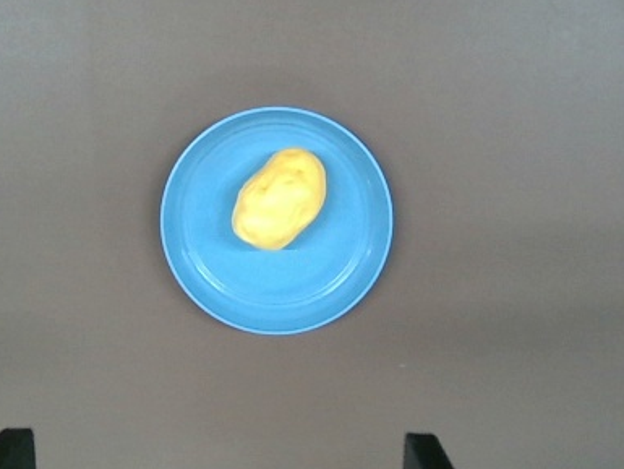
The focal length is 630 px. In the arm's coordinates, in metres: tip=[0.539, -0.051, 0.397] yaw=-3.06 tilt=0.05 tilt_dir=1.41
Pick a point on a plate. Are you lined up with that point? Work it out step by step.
Plate: at (206, 273)
Going straight down, the gripper lands at: (254, 218)
Offset right in the picture ≈ -0.045 m
Offset up in the picture ≈ -0.058 m
Picture right, in the arm's axes = (cos(yaw), sin(yaw)) = (cos(-3.06), sin(-3.06)) = (-0.997, -0.082)
Picture up, in the arm's axes = (-sin(yaw), cos(yaw)) = (0.082, -0.997)
Move = offset right × picture right + offset up × picture up = -0.045 × (-0.997, -0.082) + (-0.058) × (0.082, -0.997) = (0.040, 0.062) m
Goal = tip + move = (0.539, -0.051) + (0.040, 0.062) = (0.579, 0.011) m
Length of the move = √(0.040² + 0.062²) = 0.074 m
Lined up (within 0.02 m)? 0.074 ≥ 0.02, so no
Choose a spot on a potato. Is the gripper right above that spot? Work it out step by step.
Potato: at (279, 197)
Going straight down, the gripper lands at: (254, 218)
Offset right in the picture ≈ 0.020 m
Offset up in the picture ≈ 0.017 m
Picture right, in the arm's axes = (cos(yaw), sin(yaw)) = (cos(-3.06), sin(-3.06)) = (-0.997, -0.082)
Picture up, in the arm's axes = (-sin(yaw), cos(yaw)) = (0.082, -0.997)
Move = offset right × picture right + offset up × picture up = 0.020 × (-0.997, -0.082) + 0.017 × (0.082, -0.997) = (-0.019, -0.019) m
Goal = tip + move = (0.539, -0.051) + (-0.019, -0.019) = (0.520, -0.070) m
Length of the move = √((-0.019)² + (-0.019)²) = 0.027 m
Lined up (within 0.02 m)? 0.027 ≥ 0.02, so no
